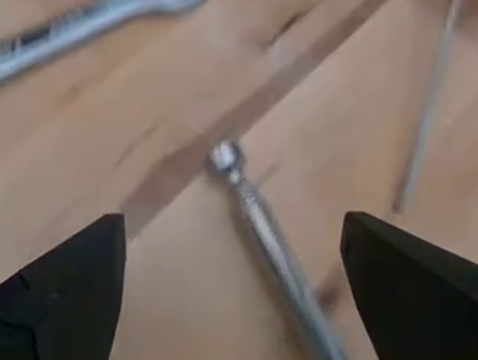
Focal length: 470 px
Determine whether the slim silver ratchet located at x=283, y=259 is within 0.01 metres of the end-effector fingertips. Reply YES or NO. NO
